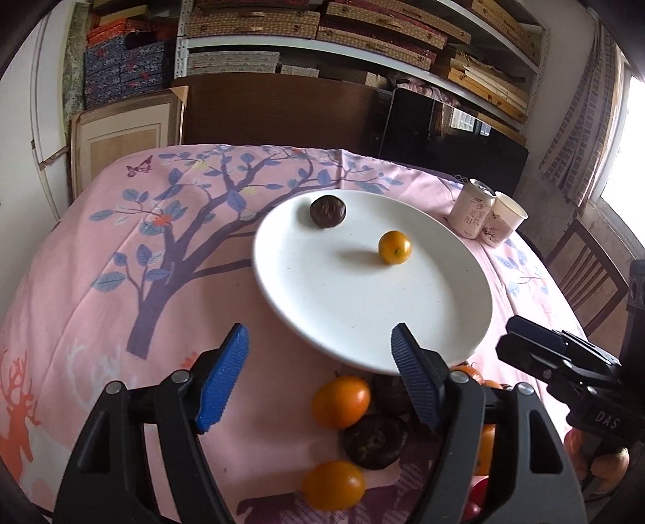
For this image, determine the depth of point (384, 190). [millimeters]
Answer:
I'd estimate 412 millimeters.
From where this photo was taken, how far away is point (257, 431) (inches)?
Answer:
The depth is 5.4 inches.
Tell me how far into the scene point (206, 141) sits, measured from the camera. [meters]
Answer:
That's 0.885 meters.
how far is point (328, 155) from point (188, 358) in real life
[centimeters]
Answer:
Best guess: 44.9 centimeters.
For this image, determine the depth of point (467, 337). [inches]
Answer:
The camera is 7.4 inches from point (467, 337).
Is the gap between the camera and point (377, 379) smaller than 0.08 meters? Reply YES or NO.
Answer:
NO
